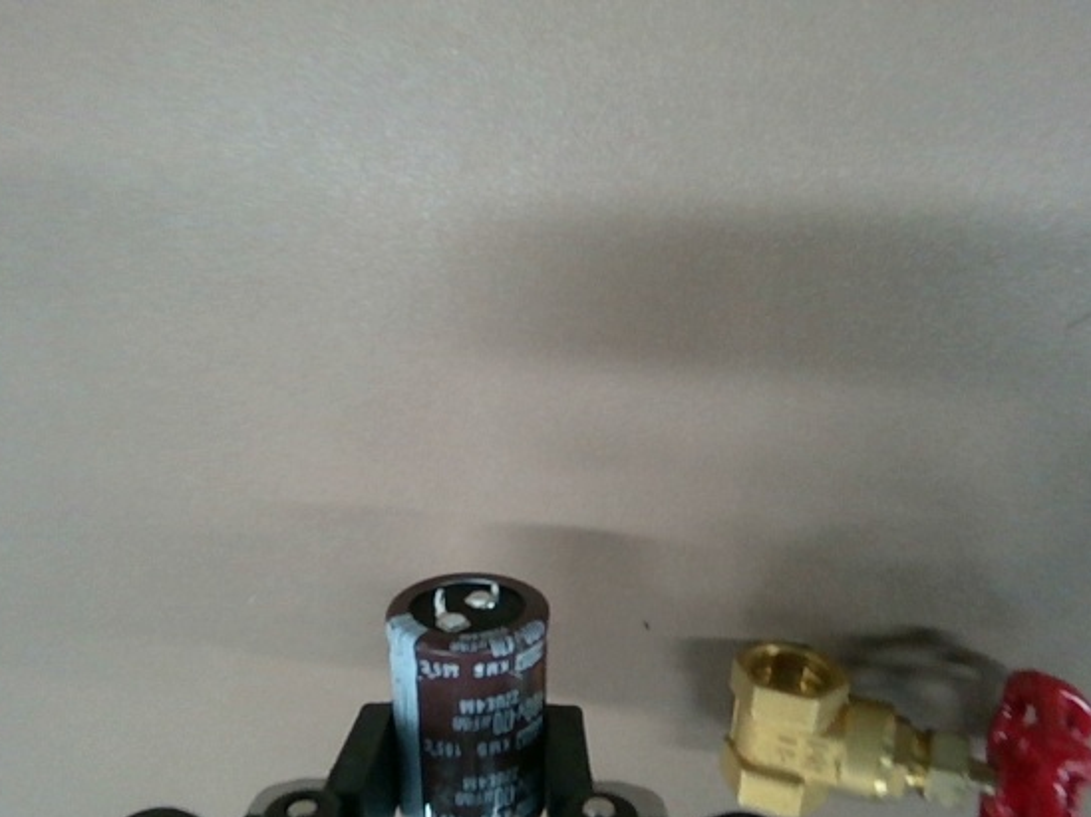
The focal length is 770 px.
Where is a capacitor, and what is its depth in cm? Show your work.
Position in the image: (464, 631)
Edges: (394, 715), (543, 715)
Apparent size = 543 - 394 = 149 px
Physical size ≈ 2.7 cm
Distance from the camera = focal length × physical size / apparent size = 770 × 2.7 / 149 = 14.0 cm
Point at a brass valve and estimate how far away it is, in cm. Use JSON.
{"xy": [803, 740], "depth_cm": 17.6}
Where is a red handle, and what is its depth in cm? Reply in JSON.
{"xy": [1042, 756], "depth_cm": 15.2}
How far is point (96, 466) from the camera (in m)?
0.21
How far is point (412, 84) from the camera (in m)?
0.17
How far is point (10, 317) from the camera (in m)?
0.20
